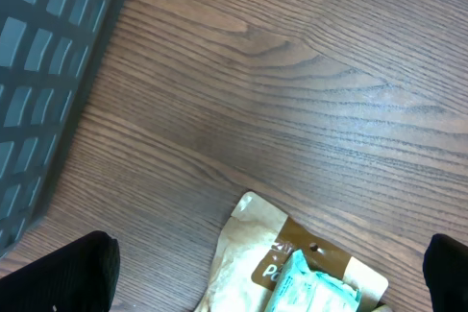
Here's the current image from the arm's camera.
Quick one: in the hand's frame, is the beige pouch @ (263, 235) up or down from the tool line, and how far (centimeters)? down by 11.9
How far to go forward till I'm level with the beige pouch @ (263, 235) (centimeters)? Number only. 13.3
